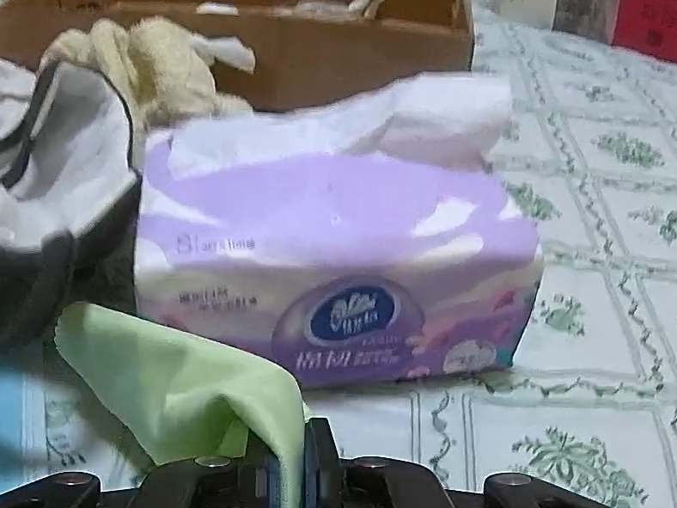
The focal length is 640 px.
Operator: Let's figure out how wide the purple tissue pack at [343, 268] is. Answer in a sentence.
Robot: It measures about 80 millimeters.
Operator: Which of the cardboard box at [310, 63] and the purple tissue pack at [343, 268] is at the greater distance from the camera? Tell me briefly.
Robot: The cardboard box.
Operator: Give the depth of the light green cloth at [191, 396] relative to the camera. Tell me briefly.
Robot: Roughly 142 millimeters from the viewpoint.
